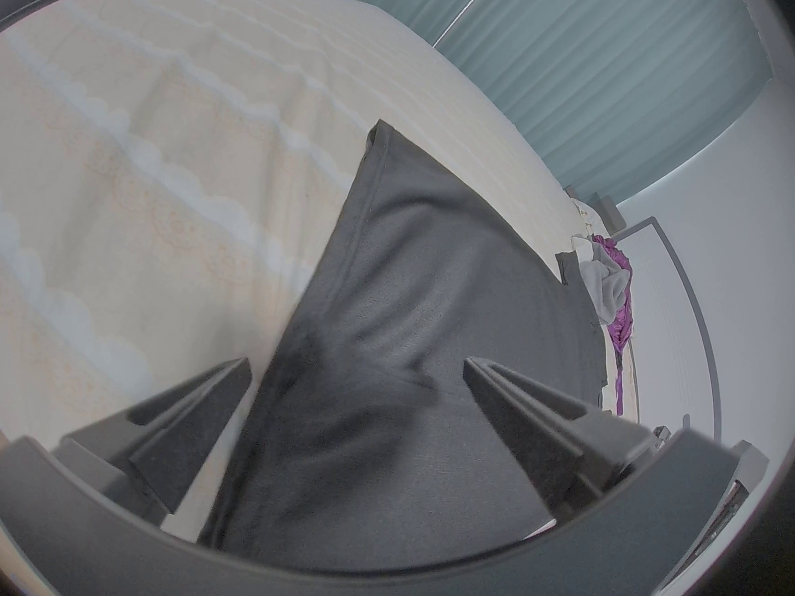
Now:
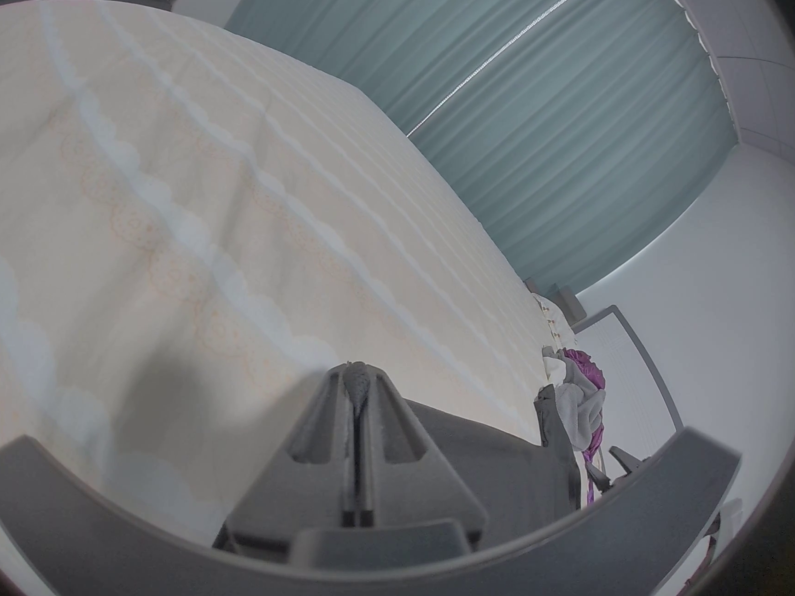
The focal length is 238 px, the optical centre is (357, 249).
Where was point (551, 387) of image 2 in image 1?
[574, 255]
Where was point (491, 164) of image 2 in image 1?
[522, 68]
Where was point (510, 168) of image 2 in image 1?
[542, 72]
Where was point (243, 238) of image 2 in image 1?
[339, 87]
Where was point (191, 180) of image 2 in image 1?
[304, 63]
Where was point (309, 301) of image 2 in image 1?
[378, 116]
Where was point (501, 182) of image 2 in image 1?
[535, 86]
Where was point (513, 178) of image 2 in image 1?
[546, 82]
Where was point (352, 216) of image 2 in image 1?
[393, 88]
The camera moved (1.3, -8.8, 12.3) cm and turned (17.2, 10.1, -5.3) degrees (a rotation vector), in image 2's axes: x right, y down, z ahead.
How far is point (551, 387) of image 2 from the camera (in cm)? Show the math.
Match in image 1: (574, 255)
Lens distortion: too large to triangulate
Estimated depth ~ 34.1 cm
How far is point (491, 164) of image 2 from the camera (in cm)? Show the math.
Match in image 1: (522, 68)
Lens distortion: too large to triangulate
Estimated depth ~ 129.7 cm
